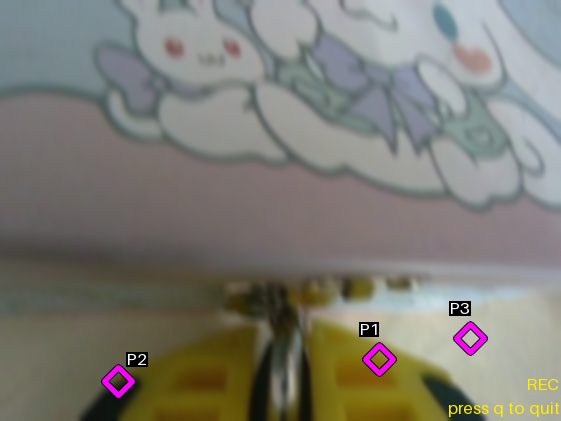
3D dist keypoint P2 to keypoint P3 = 12.4 cm
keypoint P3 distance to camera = 12.9 cm
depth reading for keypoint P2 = 6.1 cm
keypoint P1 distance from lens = 7.0 cm
